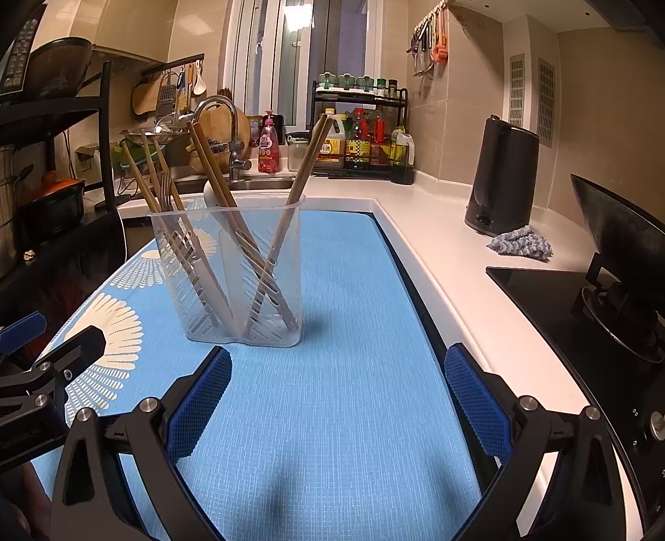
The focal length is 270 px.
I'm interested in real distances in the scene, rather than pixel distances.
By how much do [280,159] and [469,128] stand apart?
2.652ft

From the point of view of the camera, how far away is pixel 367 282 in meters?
0.40

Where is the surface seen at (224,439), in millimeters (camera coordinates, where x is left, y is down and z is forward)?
(88, 136, 173)

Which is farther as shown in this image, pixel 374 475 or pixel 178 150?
pixel 178 150

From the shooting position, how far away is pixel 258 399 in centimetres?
21.4

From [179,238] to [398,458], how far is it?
0.27 meters

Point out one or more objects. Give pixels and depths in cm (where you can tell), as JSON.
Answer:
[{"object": "kettle", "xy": [501, 177], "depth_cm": 42.1}, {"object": "clear utensil holder", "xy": [233, 273]}]

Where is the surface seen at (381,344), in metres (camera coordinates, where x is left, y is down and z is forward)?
(-0.054, 0.081, 0.284)

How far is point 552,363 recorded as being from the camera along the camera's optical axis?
0.587ft

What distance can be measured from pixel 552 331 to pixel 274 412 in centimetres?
29.7

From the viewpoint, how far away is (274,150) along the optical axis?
1060mm

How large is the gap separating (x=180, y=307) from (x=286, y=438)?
179mm

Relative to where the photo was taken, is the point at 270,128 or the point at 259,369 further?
the point at 270,128

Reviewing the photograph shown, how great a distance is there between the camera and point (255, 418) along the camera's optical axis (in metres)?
0.20

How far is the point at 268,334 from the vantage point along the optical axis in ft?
0.90

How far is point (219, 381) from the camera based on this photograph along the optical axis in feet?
0.32

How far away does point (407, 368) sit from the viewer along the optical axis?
0.25m

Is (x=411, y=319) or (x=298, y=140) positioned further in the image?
(x=298, y=140)
